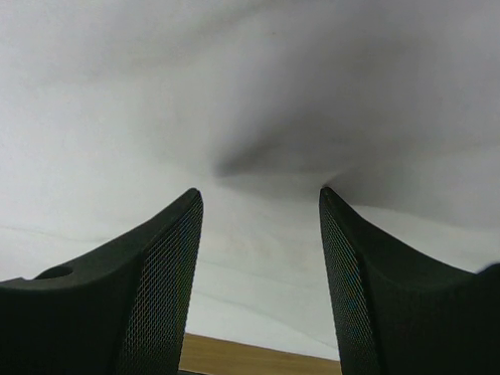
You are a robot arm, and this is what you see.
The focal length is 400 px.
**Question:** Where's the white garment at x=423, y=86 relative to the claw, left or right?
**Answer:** right

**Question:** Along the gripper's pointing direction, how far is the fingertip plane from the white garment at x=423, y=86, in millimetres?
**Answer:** 7

